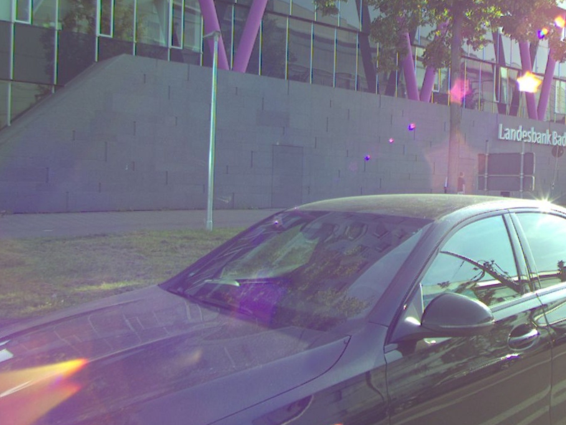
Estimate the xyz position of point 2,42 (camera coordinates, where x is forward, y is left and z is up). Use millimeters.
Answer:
(20069, 8936, 5242)

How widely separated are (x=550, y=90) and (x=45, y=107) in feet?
95.3

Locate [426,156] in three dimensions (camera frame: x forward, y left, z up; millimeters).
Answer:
(29298, -6881, 2555)

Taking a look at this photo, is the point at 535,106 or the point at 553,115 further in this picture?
the point at 553,115

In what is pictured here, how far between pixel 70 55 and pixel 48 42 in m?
0.78

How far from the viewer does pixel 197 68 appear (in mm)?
21635

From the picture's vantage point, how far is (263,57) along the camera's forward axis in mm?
25752

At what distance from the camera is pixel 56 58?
21.0 m

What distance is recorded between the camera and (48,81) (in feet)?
68.5

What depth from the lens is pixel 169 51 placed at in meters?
23.2

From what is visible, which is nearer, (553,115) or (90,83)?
(90,83)

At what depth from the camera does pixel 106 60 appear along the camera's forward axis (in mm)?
20451

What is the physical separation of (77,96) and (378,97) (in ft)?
43.5

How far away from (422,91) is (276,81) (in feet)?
29.6

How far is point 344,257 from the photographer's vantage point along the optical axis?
4.06 m

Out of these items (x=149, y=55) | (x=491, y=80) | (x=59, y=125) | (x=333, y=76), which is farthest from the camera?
(x=491, y=80)

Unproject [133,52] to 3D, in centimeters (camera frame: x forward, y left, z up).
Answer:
(2241, 538, 555)

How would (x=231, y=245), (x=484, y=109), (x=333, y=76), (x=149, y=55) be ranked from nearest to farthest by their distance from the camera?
1. (x=231, y=245)
2. (x=149, y=55)
3. (x=333, y=76)
4. (x=484, y=109)

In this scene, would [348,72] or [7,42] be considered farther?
[348,72]

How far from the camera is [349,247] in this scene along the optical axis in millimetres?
4117

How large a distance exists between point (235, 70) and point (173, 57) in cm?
260

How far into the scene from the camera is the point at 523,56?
34.7 meters

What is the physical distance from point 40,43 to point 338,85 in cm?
1148
